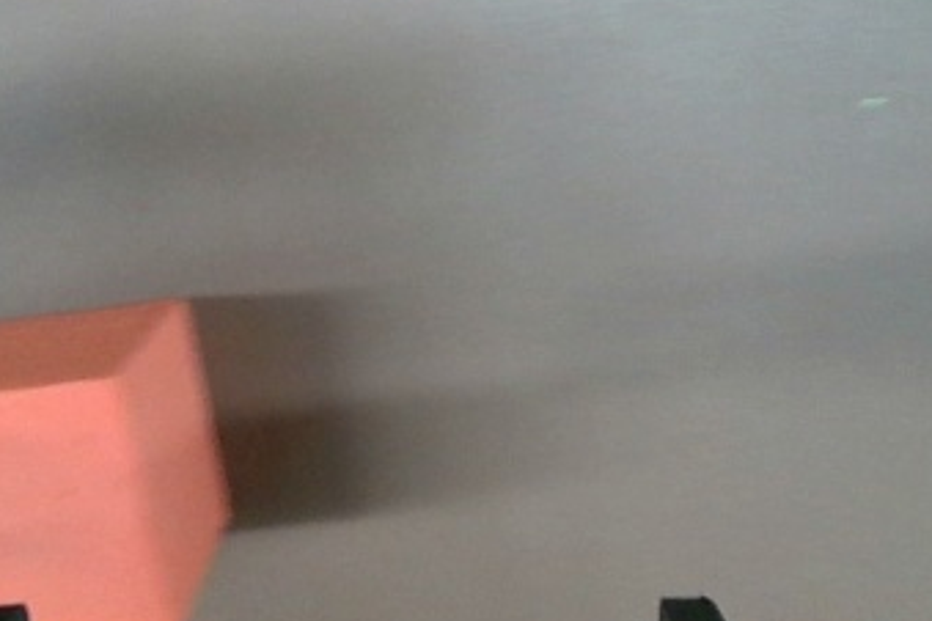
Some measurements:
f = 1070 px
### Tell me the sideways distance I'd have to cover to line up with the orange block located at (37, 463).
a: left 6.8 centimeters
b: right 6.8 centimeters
a

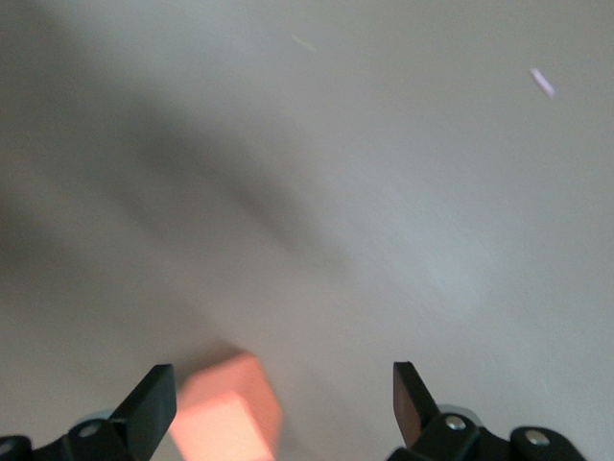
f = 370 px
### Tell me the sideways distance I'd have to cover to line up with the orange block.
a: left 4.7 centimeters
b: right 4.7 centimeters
a

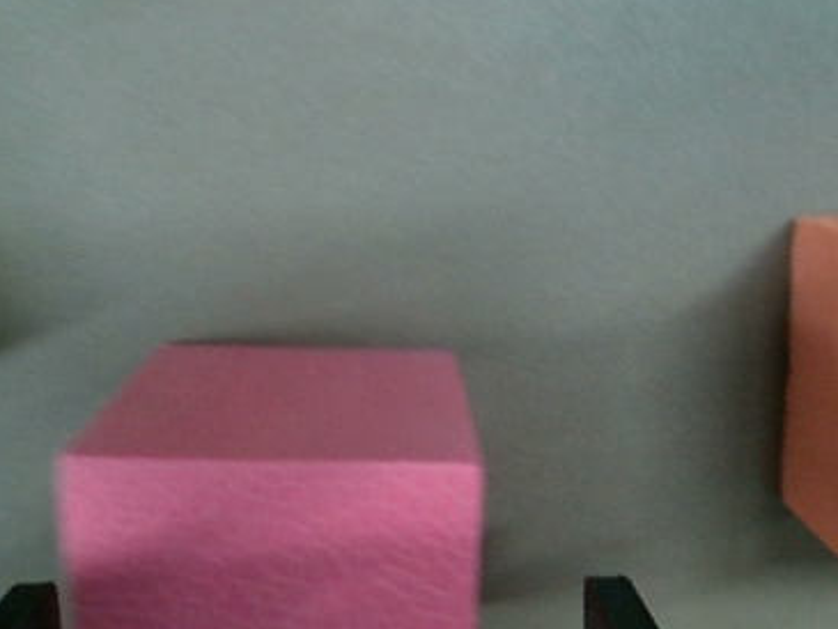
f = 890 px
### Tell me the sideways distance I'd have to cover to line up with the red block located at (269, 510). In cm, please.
Left 0.5 centimeters

